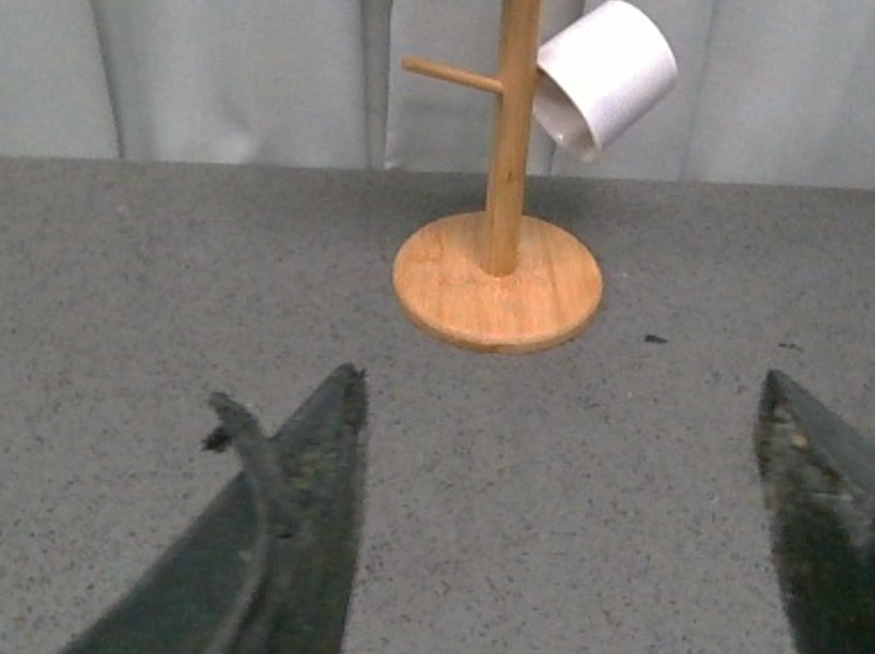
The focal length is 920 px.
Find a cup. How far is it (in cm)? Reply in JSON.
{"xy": [607, 67], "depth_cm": 49.5}
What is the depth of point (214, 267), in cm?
57.5
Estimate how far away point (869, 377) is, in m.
0.53
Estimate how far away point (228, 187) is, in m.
0.65
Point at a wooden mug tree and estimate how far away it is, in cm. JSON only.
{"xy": [494, 278], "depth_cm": 56.3}
